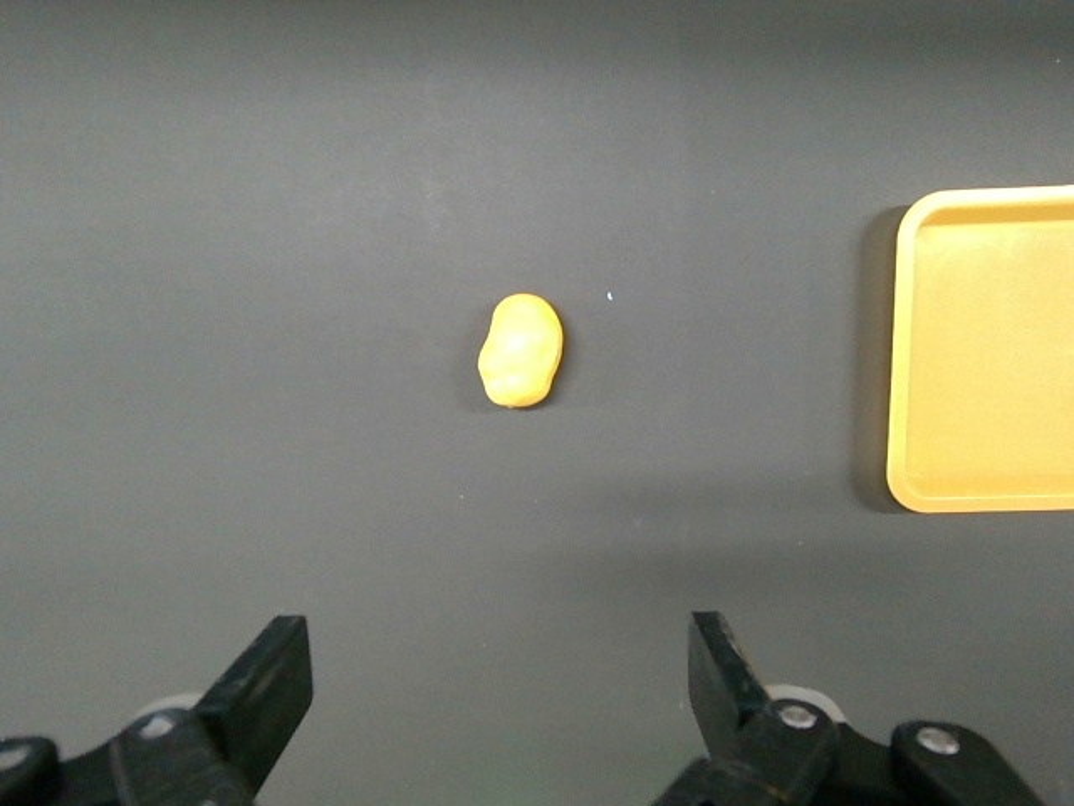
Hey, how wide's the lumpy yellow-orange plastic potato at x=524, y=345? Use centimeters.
Approximately 6.2 cm.
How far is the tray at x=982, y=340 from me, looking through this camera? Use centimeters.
54.8 cm or so.
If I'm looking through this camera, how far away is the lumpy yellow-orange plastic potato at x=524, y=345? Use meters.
It's roughly 0.522 m from the lens.
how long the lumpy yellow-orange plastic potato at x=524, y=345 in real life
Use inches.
3.6 in end to end.
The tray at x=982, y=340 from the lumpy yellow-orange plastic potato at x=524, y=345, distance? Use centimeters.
Somewhere around 39.0 cm.
